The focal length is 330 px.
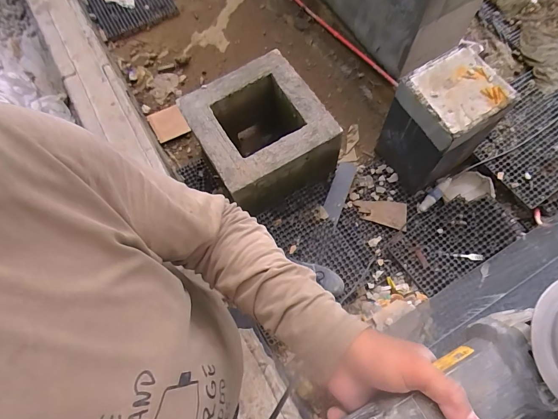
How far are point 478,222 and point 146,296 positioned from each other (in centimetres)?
146.0

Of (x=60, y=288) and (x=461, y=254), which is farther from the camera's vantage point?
(x=461, y=254)

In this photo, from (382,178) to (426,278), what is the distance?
0.502 meters

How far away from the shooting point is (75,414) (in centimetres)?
18.3

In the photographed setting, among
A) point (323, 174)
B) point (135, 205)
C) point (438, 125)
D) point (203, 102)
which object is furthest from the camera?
point (323, 174)

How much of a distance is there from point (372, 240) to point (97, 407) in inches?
53.74

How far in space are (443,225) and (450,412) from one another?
4.349 feet

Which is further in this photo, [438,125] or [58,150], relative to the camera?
[438,125]

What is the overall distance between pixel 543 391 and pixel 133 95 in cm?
203.2

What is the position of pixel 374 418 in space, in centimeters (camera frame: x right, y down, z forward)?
(7.4, 16.2, 24.7)

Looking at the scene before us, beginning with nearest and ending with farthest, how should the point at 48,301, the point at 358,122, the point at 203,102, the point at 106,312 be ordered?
1. the point at 48,301
2. the point at 106,312
3. the point at 203,102
4. the point at 358,122

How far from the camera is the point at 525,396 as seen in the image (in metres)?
0.242

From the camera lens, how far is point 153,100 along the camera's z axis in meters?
1.846

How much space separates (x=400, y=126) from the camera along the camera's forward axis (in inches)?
52.70

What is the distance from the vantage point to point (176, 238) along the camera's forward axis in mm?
314

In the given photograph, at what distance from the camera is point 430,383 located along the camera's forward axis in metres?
0.237

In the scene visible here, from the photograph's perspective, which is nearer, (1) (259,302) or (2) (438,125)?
(1) (259,302)

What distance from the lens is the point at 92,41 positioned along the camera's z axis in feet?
5.058

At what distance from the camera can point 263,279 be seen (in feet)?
1.091

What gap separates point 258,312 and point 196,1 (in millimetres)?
2050

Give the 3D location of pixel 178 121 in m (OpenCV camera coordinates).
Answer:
(-0.528, -0.464, 1.742)

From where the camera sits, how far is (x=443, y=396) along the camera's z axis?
0.231 meters

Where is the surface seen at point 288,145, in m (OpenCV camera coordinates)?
(0.041, -0.248, 1.259)
